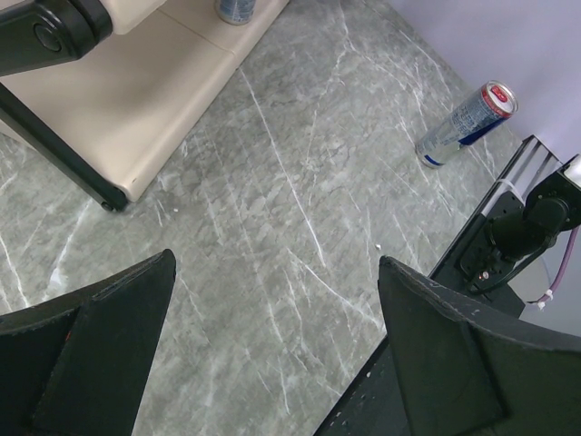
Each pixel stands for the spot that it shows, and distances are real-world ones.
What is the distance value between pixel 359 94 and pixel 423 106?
0.125 m

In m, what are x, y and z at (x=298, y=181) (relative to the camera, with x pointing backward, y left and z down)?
(-0.440, -0.011, -0.048)

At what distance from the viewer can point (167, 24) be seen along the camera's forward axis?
0.430 metres

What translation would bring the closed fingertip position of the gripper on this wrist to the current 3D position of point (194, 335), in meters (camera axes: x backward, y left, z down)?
(-0.181, 0.082, 0.090)

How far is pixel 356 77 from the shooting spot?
55.7 cm

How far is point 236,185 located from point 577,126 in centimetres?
62.6

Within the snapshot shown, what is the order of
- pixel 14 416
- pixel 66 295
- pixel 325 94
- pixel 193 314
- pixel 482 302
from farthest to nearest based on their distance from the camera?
1. pixel 325 94
2. pixel 482 302
3. pixel 193 314
4. pixel 66 295
5. pixel 14 416

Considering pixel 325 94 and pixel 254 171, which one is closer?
pixel 254 171

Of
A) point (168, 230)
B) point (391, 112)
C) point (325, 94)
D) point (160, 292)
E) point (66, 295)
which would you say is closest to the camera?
point (66, 295)

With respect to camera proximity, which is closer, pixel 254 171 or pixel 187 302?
pixel 187 302

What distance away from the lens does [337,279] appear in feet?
1.334

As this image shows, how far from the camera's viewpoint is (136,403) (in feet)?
0.380

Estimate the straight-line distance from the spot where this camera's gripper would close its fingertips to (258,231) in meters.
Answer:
0.247

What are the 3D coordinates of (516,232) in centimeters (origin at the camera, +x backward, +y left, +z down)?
(-46.8, -30.1, 1.7)

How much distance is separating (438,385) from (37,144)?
32.4 centimetres

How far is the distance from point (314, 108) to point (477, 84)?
38.5 centimetres

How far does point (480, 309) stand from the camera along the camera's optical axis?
89 mm

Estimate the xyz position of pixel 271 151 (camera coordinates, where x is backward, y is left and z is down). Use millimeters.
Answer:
(-443, 22, -86)

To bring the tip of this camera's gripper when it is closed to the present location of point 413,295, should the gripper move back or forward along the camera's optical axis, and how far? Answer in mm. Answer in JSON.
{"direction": "back", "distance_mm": 44}

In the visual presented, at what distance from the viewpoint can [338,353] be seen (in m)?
0.373

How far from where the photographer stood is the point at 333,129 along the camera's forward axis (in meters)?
0.496

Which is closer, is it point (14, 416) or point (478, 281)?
point (14, 416)

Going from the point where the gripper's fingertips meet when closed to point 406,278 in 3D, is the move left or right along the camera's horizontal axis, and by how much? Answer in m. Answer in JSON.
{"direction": "right", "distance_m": 0.043}

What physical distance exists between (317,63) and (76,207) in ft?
1.278

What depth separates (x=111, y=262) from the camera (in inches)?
12.94

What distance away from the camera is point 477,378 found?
0.228ft
